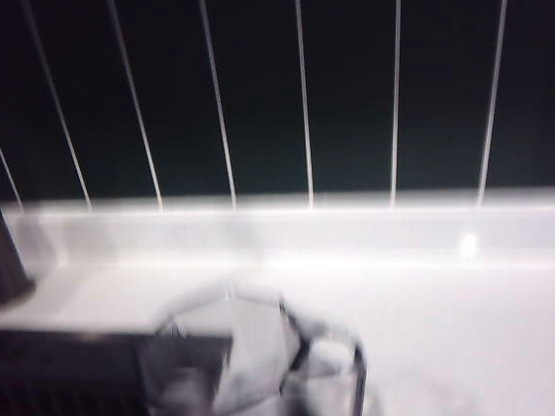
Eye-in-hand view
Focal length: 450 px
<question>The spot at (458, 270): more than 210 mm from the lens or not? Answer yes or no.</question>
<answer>Yes</answer>
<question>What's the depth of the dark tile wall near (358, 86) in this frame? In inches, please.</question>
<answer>14.8</answer>
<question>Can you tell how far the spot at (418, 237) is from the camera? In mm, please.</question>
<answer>423</answer>
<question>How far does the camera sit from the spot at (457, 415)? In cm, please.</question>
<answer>28.1</answer>
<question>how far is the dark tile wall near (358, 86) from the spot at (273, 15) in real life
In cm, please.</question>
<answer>8.9</answer>
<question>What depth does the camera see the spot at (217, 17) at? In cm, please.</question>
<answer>37.0</answer>
